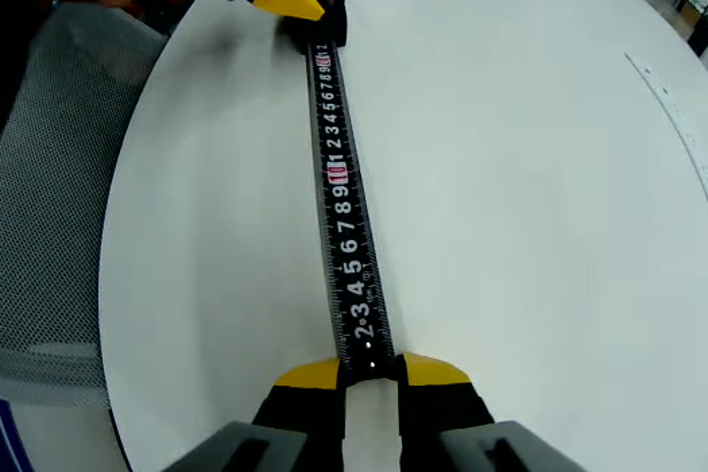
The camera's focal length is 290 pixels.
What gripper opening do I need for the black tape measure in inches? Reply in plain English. The black tape measure is approximately 0.9 inches in width.
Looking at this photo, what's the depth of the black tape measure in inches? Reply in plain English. In this image, the depth of the black tape measure is roughly 4.6 inches.
